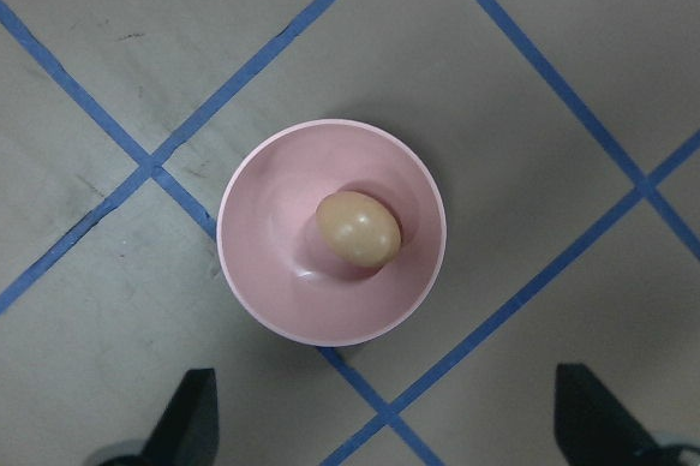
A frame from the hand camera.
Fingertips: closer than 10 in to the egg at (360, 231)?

Yes.

